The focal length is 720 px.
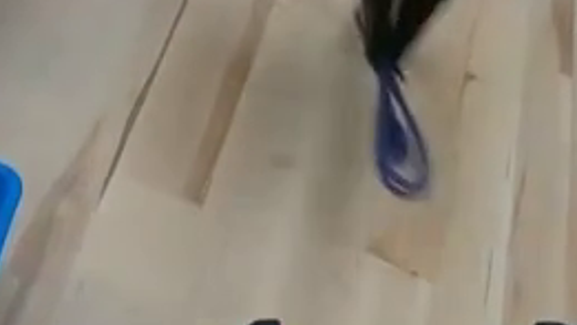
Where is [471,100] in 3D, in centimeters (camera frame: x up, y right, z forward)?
(3.9, 11.9, 45.9)

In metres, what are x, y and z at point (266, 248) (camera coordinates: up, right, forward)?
(-0.042, -0.010, 0.349)

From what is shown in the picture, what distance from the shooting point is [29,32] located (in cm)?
35.4

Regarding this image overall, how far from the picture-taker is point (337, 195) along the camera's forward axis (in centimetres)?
38.2

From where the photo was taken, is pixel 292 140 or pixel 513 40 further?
pixel 513 40

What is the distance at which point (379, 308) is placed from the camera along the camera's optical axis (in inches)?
14.13

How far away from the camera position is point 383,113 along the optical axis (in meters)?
0.42

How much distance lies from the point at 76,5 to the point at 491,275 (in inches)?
10.37

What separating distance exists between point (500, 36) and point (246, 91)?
211 mm

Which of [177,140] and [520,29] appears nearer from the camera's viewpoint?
[177,140]

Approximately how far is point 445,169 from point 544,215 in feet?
0.25

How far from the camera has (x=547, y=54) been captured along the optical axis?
0.51 metres

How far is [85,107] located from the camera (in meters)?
0.35

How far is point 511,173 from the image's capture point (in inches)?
17.39

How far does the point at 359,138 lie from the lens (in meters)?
0.41

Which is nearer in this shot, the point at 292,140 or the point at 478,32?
the point at 292,140

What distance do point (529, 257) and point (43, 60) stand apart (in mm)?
286

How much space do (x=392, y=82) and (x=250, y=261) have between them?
0.485 ft

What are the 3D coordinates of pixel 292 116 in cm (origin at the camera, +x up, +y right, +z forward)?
(2.4, 0.4, 39.3)

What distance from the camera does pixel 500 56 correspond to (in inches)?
19.33

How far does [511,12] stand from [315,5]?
0.547 ft
